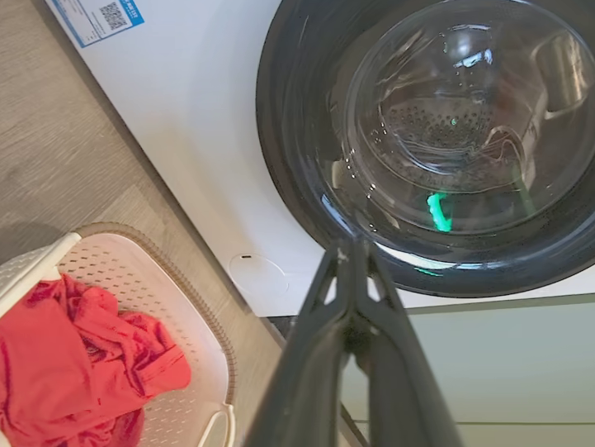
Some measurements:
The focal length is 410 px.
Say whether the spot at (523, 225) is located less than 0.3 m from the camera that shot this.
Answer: no
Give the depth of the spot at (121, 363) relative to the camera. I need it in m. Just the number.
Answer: 0.498
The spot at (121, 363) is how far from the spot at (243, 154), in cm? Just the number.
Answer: 28.8
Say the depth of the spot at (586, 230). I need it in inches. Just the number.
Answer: 17.4
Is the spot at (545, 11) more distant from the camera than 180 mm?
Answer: yes
